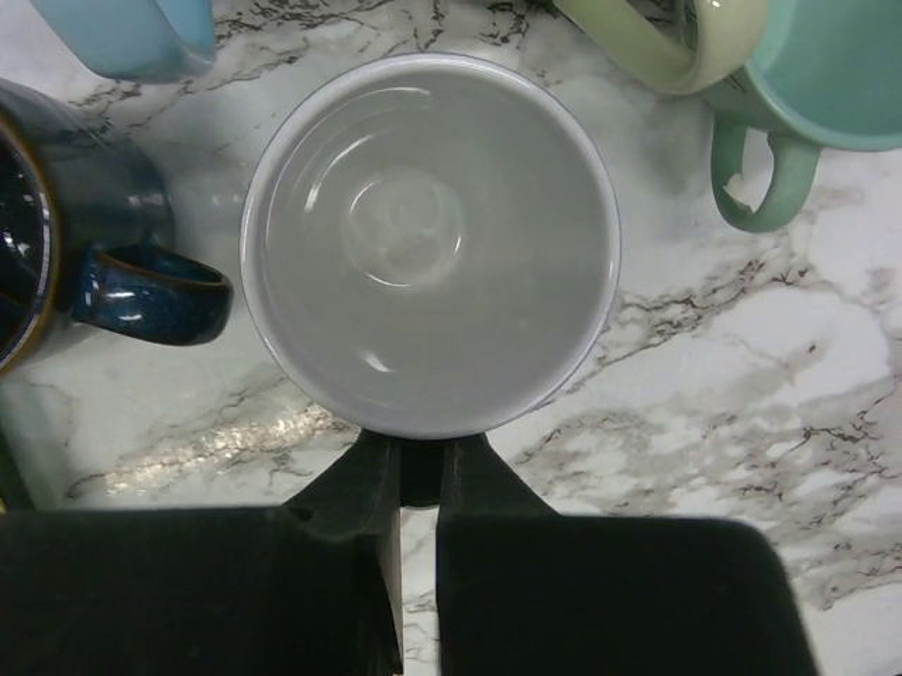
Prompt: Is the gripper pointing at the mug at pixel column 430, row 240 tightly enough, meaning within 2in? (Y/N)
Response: Y

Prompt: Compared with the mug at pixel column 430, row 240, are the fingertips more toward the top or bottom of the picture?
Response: bottom

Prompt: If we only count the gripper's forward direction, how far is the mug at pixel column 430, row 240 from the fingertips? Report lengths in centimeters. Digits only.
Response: 3.2

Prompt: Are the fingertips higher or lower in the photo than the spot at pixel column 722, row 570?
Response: higher

